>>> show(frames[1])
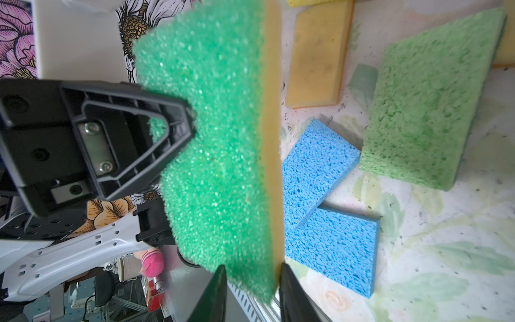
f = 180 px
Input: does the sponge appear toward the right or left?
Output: right
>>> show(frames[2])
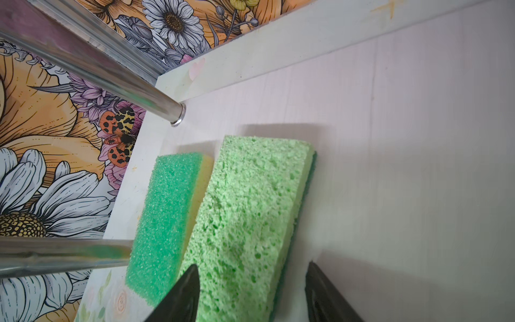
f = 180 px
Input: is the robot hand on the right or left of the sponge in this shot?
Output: right
